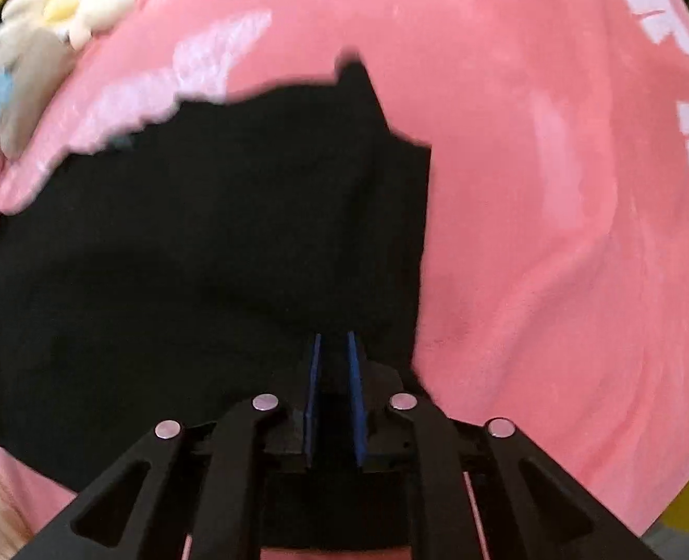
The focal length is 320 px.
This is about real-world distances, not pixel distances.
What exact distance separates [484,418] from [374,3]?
0.372 m

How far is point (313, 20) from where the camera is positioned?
228mm

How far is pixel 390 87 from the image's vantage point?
0.194 metres

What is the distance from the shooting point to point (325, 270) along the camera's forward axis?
14.1cm

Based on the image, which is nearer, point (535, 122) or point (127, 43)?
point (535, 122)

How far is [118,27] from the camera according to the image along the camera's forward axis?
430mm

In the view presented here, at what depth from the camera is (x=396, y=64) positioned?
20.2cm

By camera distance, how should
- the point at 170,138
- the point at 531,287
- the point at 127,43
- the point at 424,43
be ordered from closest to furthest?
the point at 531,287 → the point at 170,138 → the point at 424,43 → the point at 127,43

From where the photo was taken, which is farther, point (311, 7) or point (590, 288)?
point (311, 7)

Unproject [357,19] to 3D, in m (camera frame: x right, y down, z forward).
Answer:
(0.015, -0.242, 0.228)

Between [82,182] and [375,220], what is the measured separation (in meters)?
0.228

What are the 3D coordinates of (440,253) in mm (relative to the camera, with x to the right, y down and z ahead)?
(47, -13, 154)

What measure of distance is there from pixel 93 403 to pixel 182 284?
95 mm

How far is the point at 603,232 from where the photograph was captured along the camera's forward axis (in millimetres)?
156

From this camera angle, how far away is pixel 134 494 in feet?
0.158

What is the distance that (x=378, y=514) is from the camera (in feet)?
0.356

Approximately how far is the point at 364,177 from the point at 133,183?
151mm

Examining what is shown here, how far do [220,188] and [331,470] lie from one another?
5.80 inches

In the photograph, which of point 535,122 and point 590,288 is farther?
point 535,122

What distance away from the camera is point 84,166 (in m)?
0.189

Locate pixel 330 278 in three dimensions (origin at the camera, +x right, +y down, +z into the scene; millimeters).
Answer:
(-6, -1, 141)

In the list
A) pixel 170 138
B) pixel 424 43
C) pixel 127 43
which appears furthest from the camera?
pixel 127 43

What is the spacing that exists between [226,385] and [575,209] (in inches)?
8.66
